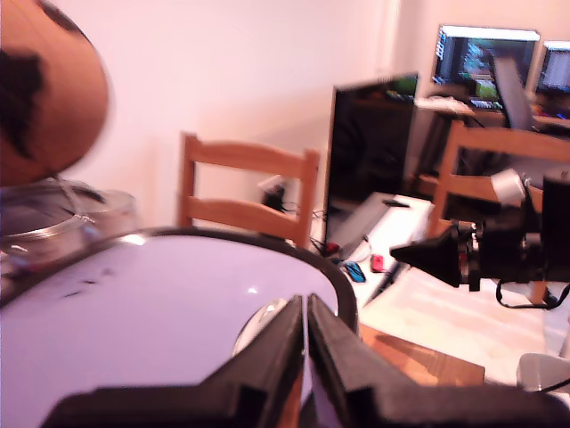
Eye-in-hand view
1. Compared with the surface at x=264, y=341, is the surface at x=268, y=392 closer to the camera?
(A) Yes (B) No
A
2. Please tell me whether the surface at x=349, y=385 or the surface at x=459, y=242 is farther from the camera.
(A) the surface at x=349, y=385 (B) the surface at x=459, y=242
B
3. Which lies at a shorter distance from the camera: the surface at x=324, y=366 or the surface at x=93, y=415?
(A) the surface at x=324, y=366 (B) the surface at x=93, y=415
B
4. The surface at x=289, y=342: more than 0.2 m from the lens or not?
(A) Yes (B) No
B
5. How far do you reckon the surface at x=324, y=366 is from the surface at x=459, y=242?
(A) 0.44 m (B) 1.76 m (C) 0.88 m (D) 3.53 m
A
